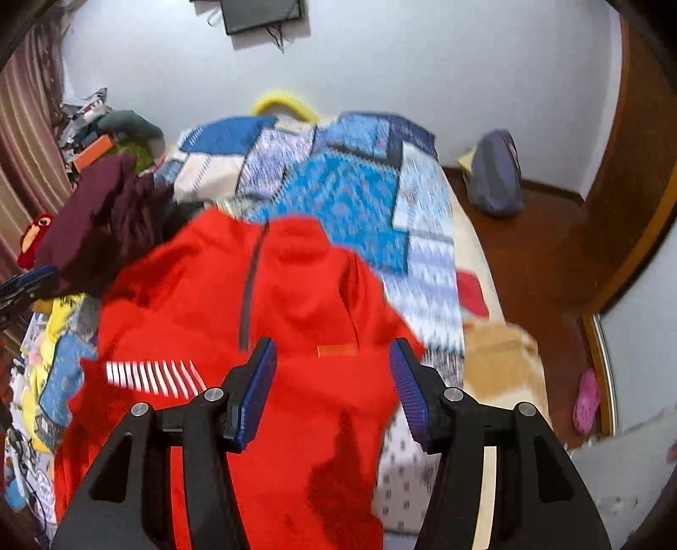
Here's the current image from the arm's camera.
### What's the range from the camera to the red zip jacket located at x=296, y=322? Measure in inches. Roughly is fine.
11 in

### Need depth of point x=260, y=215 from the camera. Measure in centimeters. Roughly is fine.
39 cm

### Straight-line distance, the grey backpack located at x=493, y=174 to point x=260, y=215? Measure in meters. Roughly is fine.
1.20 m

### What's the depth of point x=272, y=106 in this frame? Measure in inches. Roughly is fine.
45 in

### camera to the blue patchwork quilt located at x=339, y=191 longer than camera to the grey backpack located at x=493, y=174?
no

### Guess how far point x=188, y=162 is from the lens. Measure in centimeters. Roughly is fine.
54 cm

